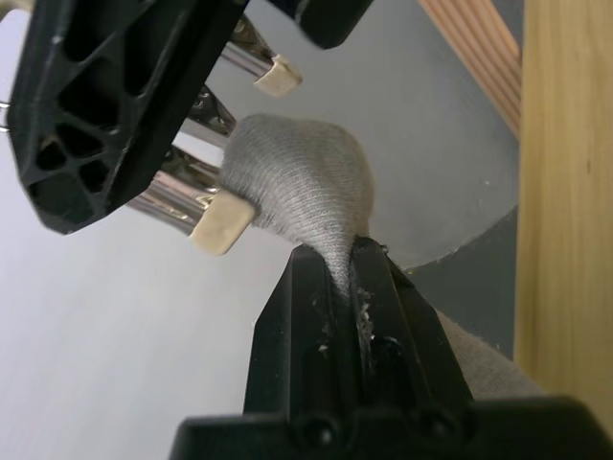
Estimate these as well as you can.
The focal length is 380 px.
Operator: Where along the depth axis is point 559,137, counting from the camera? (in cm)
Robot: 27.0 centimeters.
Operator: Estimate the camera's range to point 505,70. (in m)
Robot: 0.382 meters.
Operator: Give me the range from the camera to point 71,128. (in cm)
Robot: 7.3 centimeters.
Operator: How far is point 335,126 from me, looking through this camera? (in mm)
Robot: 113 millimeters.
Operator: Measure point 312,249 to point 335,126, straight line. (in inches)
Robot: 1.7 inches.
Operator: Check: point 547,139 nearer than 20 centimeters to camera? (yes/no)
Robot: No.
